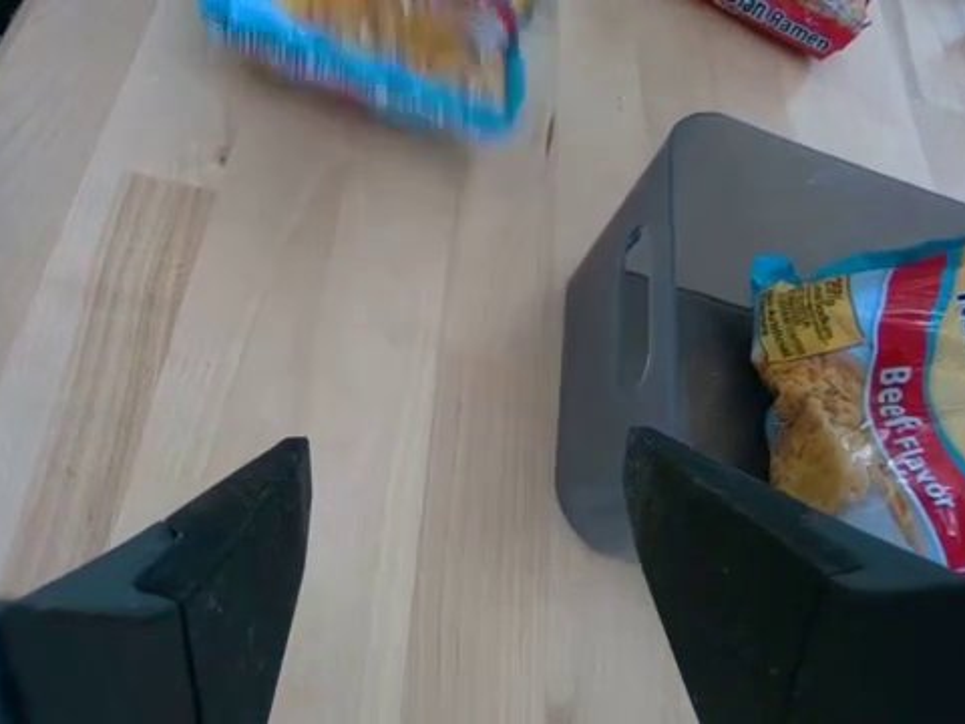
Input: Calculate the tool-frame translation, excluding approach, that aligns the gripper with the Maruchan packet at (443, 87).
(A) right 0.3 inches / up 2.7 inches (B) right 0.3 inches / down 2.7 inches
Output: A
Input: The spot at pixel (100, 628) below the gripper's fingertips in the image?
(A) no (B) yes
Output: B
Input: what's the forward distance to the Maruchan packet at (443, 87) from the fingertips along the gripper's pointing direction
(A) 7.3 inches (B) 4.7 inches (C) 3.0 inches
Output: A
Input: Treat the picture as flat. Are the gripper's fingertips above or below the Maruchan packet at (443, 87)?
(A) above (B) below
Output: B
